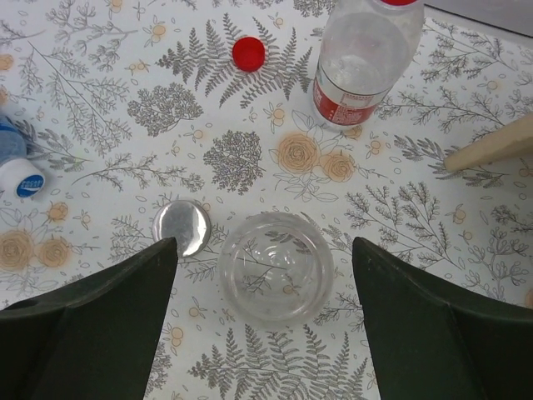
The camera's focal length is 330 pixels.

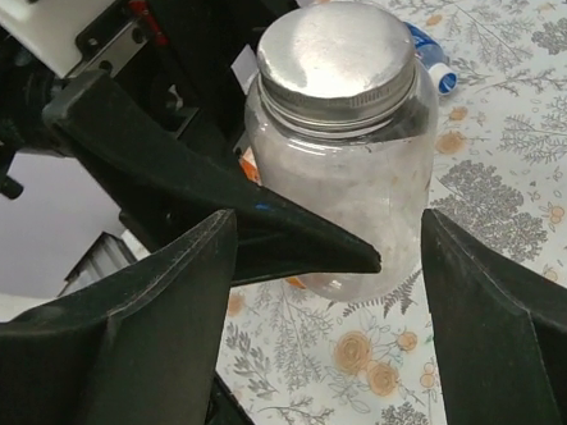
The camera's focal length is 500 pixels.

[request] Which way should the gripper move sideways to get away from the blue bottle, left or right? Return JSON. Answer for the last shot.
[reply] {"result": "left"}
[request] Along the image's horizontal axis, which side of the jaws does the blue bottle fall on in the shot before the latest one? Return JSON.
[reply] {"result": "left"}
